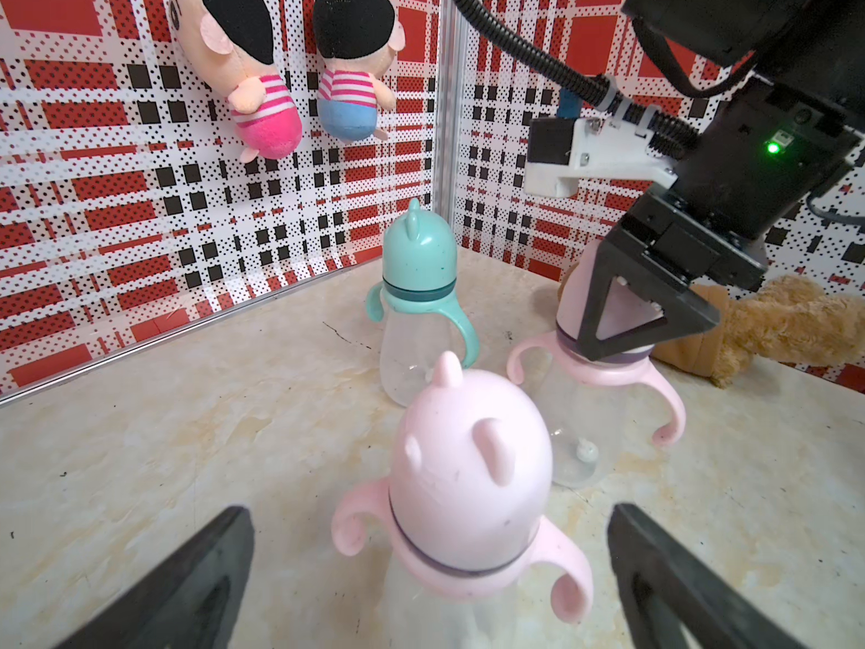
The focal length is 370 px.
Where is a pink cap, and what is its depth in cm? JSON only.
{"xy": [457, 504], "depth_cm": 13.1}
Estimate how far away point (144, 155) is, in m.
0.443
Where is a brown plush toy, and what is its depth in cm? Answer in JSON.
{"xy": [793, 324], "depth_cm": 38.5}
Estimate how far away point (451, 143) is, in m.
0.789
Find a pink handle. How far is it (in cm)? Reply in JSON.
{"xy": [556, 550], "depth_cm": 16.0}
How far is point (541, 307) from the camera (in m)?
0.585
